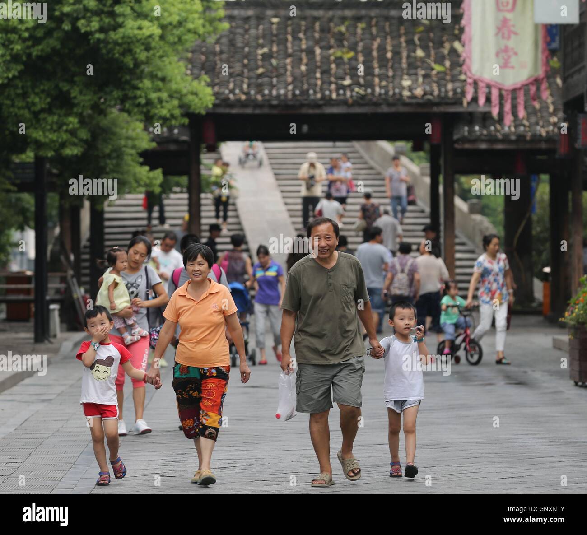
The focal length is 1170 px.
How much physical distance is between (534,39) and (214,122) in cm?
639

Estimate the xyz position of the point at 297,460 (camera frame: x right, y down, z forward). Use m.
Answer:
(0.03, 1.49, 9.05)

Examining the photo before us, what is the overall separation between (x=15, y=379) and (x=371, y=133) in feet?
34.8

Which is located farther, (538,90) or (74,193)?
(538,90)

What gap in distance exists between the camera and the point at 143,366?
35.4 ft

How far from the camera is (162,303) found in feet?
35.9

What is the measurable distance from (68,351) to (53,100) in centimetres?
397

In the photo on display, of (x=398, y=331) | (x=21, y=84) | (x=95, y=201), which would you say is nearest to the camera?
(x=398, y=331)

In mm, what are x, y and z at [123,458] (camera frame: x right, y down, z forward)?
(-1340, 1502, 9242)

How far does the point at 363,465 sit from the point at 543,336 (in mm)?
12840

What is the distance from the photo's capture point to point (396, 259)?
1823 cm

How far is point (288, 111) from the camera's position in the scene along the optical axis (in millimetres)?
21703

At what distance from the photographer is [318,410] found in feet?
26.5

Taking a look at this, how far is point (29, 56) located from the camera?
17312 millimetres

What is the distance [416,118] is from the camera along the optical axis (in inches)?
899

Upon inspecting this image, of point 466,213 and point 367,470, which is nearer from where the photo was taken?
point 367,470

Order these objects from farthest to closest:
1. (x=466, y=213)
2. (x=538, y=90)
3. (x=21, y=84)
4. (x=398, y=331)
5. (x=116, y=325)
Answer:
(x=466, y=213), (x=538, y=90), (x=21, y=84), (x=116, y=325), (x=398, y=331)

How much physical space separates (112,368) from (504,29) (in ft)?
41.5

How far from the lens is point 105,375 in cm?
830

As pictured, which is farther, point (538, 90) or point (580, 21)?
point (538, 90)

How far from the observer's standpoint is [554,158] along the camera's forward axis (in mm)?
24469

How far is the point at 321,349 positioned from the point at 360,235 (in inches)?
866

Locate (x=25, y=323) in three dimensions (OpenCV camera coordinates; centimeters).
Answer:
(-588, 122, 2567)
